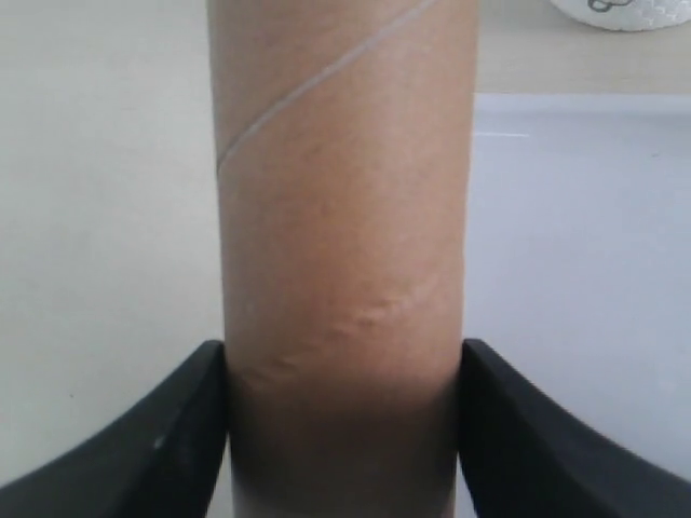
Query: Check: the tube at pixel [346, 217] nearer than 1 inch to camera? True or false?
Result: False
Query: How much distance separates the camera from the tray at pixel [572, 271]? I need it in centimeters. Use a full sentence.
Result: The estimated depth of the tray at pixel [572, 271] from the camera is 17.8 centimeters.
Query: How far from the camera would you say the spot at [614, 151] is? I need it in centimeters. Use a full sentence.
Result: The z-distance from the camera to the spot at [614, 151] is 18.2 centimeters.
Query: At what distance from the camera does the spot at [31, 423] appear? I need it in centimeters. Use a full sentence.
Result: Along the camera's viewing axis, the spot at [31, 423] is 31.0 centimeters out.
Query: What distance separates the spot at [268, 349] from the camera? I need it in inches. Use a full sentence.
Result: In this image, the depth of the spot at [268, 349] is roughly 3.4 inches.
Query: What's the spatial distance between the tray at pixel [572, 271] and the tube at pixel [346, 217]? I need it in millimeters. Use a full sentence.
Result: The direct distance between the tray at pixel [572, 271] and the tube at pixel [346, 217] works out to 125 millimeters.
